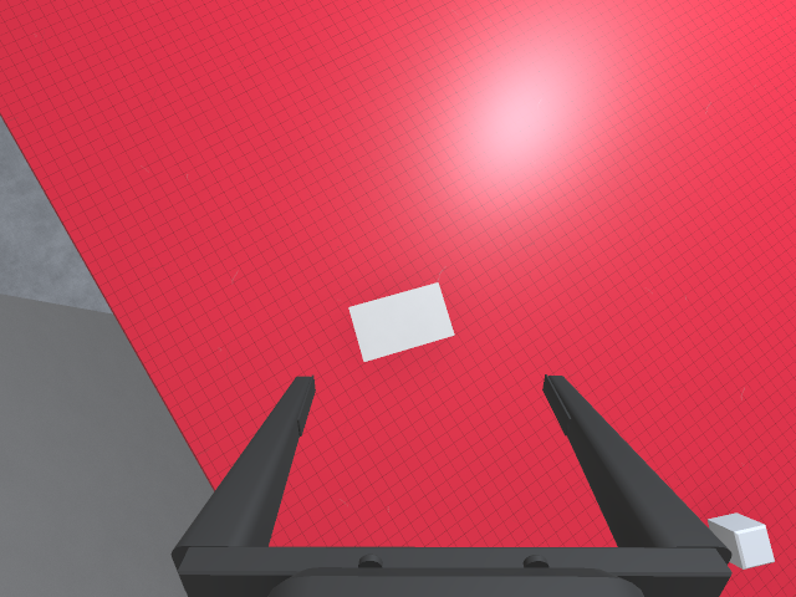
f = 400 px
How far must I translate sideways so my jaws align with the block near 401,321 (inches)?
Left 0.4 inches.
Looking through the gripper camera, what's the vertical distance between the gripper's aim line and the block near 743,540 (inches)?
Down 6.6 inches.
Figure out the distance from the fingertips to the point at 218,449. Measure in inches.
7.6 inches.
